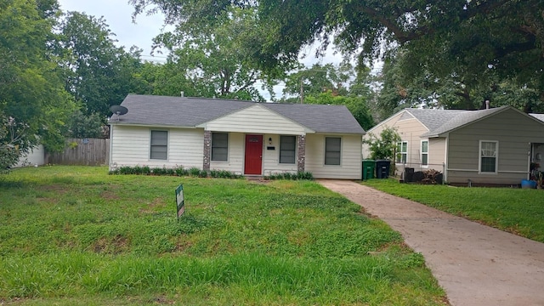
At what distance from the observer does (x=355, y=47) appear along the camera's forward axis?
35.7ft

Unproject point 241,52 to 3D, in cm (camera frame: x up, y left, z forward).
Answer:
(303, 91, 1123)

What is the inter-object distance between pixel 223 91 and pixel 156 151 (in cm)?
1534

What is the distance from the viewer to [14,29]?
34.0 feet

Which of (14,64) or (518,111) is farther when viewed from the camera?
(518,111)

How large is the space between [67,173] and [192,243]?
12.8 m

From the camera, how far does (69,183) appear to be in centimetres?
1215

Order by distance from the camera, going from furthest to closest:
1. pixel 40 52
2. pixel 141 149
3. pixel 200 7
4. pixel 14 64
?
pixel 141 149
pixel 40 52
pixel 14 64
pixel 200 7

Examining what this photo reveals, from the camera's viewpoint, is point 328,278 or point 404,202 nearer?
point 328,278

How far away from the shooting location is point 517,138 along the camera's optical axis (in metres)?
17.3

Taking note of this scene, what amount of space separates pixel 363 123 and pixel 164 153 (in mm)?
18846

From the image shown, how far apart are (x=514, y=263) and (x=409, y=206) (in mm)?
4809

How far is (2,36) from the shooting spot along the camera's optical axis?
1012 cm

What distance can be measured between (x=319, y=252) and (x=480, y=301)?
7.25 feet

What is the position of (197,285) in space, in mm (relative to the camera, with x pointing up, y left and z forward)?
(-1517, 854, 4285)

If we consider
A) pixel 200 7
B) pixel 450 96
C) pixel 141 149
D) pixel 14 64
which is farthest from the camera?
pixel 450 96

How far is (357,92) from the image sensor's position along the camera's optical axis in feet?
140

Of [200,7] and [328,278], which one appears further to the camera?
[200,7]

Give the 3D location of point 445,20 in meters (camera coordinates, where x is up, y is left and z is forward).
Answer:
(2.97, -3.91, 8.39)

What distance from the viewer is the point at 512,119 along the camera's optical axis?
56.4 feet

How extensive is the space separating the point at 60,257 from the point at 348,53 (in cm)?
942

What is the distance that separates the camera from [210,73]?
100 ft

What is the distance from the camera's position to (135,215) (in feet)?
23.9
